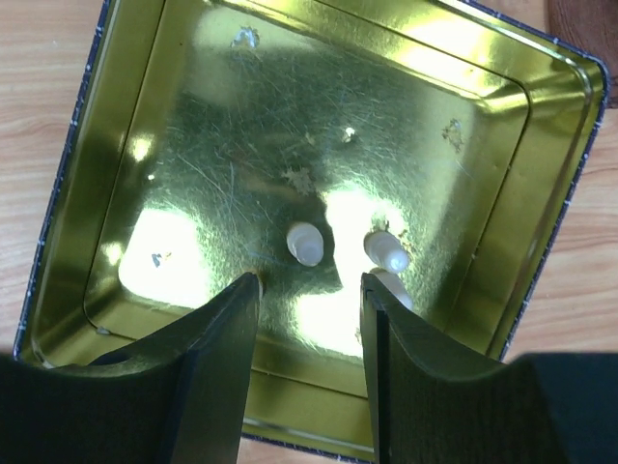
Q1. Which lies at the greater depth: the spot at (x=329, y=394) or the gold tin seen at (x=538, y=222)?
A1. the spot at (x=329, y=394)

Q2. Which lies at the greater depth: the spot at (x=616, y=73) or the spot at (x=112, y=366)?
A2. the spot at (x=616, y=73)

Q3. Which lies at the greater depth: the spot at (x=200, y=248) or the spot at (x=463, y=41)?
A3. the spot at (x=200, y=248)

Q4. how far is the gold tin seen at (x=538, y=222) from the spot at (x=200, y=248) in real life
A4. about 14.3 cm

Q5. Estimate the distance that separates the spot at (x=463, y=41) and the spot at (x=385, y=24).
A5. about 3.4 cm

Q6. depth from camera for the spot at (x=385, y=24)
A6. about 17.7 cm

